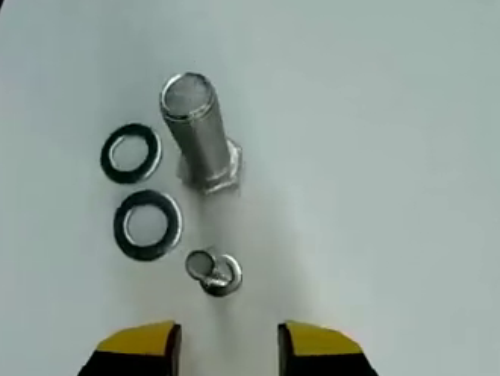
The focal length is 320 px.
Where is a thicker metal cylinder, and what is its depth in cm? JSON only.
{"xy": [188, 99], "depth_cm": 9.8}
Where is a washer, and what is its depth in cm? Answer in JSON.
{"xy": [144, 197], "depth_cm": 15.8}
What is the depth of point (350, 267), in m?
0.135
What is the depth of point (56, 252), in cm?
15.6
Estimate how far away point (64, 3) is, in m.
0.235
